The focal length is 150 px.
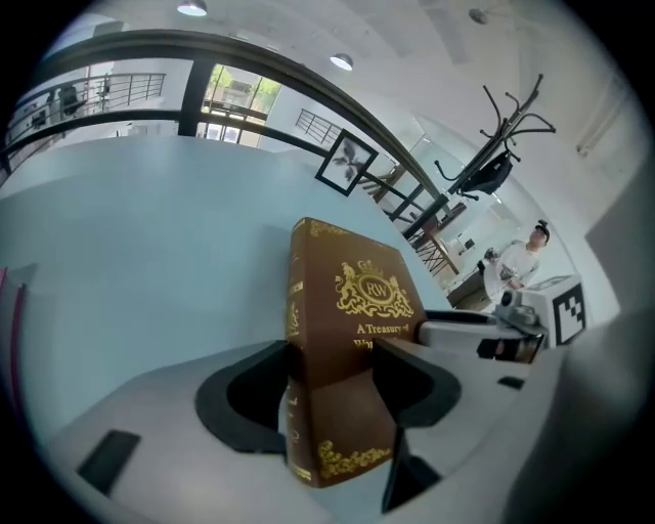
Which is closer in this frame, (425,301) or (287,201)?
(287,201)

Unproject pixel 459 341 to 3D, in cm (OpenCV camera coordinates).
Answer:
(11.7, 7.2, 10.6)

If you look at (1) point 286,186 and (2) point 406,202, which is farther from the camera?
(2) point 406,202

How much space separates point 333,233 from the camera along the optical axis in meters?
0.141

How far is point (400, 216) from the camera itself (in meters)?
1.312

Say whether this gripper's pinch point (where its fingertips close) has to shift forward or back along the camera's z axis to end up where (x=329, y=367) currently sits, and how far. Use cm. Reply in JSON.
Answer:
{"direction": "back", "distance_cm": 2.5}

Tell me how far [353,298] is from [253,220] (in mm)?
169

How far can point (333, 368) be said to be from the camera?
86 millimetres

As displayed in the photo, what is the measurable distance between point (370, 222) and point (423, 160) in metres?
4.691

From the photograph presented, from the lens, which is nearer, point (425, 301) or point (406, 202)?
point (425, 301)

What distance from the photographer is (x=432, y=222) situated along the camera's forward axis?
109.8cm

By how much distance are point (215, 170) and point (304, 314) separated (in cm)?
29.5

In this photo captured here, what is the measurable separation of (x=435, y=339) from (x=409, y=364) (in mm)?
98

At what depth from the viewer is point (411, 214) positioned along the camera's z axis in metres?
1.142

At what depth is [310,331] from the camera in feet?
0.313

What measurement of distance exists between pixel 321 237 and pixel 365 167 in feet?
1.167

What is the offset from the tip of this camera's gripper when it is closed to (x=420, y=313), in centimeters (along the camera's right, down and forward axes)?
(8.4, 0.0, 3.0)

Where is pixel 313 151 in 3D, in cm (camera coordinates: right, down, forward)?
(-6.6, -44.9, 54.8)

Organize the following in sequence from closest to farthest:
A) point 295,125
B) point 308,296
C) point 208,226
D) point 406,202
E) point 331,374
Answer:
point 331,374 < point 308,296 < point 208,226 < point 406,202 < point 295,125

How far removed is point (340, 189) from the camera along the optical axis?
425mm

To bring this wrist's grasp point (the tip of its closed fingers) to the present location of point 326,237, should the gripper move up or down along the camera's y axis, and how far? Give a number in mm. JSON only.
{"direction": "up", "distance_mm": 75}

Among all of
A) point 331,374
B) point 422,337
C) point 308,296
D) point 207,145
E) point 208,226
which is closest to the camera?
point 331,374

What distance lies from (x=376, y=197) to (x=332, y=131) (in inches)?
116.20

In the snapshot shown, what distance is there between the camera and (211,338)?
0.097 meters

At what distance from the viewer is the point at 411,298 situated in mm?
145

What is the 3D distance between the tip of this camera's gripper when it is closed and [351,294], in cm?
3.1

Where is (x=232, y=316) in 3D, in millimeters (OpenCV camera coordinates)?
(-84, 48, 117)
